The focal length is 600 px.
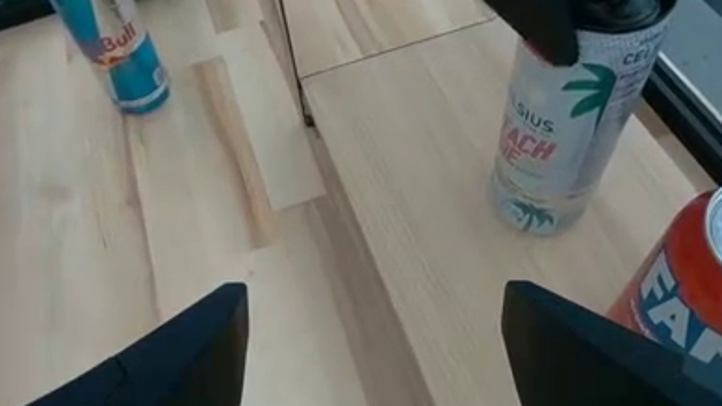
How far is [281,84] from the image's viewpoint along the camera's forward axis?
1.662 feet

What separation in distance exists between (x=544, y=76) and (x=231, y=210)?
0.26m

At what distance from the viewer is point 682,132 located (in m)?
0.44

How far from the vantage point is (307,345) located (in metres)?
0.38

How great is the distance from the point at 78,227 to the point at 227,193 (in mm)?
115

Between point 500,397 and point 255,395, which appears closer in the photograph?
point 500,397

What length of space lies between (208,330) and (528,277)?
0.950ft

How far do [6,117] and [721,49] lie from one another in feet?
5.75

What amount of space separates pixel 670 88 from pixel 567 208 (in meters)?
0.19

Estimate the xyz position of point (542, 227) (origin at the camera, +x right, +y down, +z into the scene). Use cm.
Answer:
(10.3, 1.4, 35.0)

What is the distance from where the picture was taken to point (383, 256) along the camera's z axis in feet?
1.18

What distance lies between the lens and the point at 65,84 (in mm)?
525

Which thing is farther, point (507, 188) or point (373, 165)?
point (373, 165)

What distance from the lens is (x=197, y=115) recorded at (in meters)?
0.49

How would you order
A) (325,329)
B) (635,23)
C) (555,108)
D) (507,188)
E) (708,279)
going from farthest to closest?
(325,329), (507,188), (555,108), (635,23), (708,279)

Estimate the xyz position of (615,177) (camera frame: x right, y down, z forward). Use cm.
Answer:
(15.6, -1.6, 37.8)

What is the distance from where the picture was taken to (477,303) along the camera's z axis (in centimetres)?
33.9

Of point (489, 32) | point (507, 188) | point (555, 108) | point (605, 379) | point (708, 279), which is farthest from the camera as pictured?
point (489, 32)

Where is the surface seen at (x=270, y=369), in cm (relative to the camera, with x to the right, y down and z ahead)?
(-5.7, 10.4, 37.3)

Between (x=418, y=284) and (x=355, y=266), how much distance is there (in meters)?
0.07

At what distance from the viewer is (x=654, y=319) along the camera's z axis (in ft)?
0.83

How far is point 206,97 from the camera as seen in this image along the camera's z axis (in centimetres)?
50.5

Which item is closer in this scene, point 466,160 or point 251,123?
point 466,160
